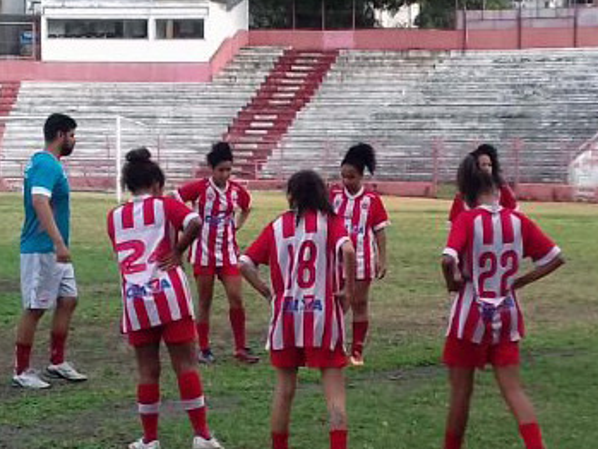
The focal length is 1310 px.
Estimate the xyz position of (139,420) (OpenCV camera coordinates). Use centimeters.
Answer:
(-104, 129, 867)

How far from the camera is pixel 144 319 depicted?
7.58 m

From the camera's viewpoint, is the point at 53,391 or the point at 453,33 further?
the point at 453,33

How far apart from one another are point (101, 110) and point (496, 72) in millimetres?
13169

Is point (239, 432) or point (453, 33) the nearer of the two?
point (239, 432)

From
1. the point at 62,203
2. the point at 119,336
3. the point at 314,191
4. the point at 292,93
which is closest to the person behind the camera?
the point at 314,191

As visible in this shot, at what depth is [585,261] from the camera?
1846cm

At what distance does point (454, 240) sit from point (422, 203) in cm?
2606

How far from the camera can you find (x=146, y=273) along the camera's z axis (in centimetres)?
760

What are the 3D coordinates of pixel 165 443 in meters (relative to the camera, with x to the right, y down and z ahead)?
(-0.81, 1.33, 8.03)

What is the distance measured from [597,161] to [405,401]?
27244 mm

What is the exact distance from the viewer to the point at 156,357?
25.4 ft

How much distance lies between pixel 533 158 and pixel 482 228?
3072 centimetres

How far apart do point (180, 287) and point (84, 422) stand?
1569mm

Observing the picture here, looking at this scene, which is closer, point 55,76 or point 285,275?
point 285,275

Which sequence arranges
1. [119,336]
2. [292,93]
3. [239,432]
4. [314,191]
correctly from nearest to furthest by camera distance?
[314,191]
[239,432]
[119,336]
[292,93]

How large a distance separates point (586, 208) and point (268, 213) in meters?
8.13

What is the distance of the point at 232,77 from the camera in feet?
152

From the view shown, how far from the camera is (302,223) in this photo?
23.1ft

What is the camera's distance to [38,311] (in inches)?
390

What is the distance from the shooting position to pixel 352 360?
35.3 ft

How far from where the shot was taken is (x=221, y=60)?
47.1 meters

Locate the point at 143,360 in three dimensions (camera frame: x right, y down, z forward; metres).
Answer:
(-0.91, 0.79, 7.71)
